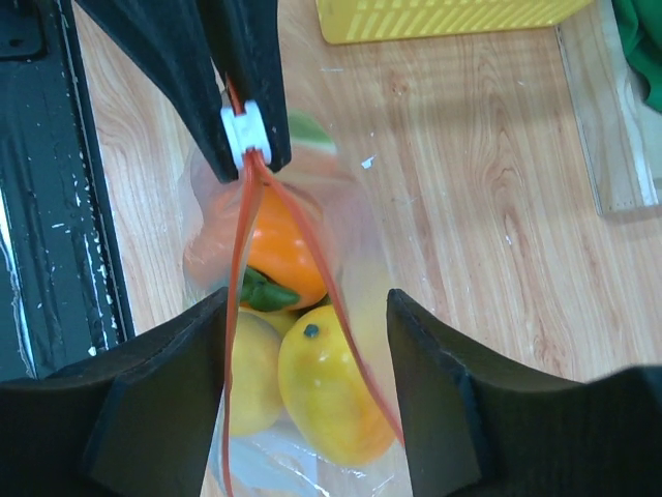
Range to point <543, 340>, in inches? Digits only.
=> 15.5
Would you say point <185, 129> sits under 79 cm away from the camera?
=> Yes
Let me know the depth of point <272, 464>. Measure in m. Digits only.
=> 0.334
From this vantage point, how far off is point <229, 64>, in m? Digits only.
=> 0.094
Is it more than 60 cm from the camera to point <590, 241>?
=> No
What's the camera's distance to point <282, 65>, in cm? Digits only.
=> 36.6
